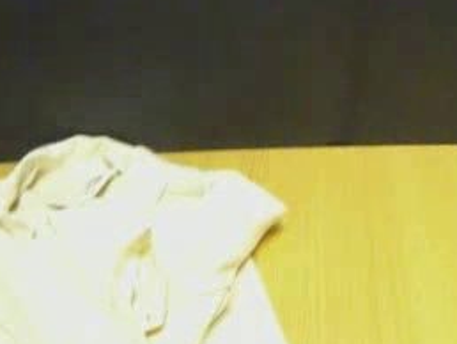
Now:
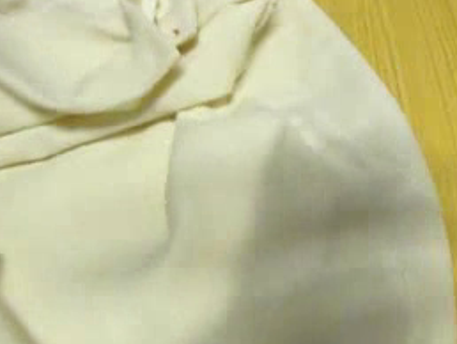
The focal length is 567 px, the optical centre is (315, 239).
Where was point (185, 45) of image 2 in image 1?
[154, 330]
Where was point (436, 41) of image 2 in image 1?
[358, 336]
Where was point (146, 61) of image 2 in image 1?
[122, 338]
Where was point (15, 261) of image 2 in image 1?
out of view
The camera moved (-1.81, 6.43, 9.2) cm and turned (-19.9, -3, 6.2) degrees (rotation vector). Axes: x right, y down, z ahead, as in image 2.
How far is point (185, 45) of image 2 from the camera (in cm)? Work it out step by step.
Same point in image 1: (154, 330)
Lens distortion: too large to triangulate
Depth by eye ≈ 29.0 cm
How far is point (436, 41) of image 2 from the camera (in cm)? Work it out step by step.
Same point in image 1: (358, 336)
Lens distortion: too large to triangulate
Depth by eye ≈ 30.9 cm
